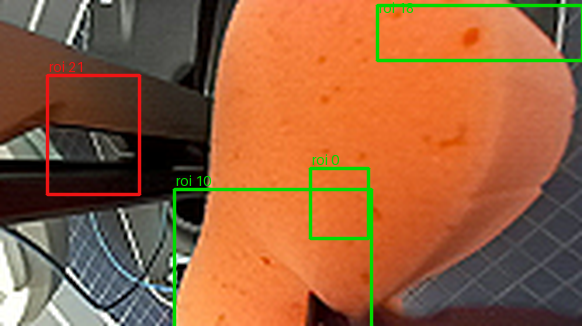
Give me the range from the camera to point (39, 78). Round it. 4 in
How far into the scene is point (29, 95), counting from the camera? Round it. 4 in
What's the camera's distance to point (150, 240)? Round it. 18 in
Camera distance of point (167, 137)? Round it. 7 in
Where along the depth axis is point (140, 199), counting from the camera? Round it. 7 in
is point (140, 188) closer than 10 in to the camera yep
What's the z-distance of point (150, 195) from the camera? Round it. 7 in
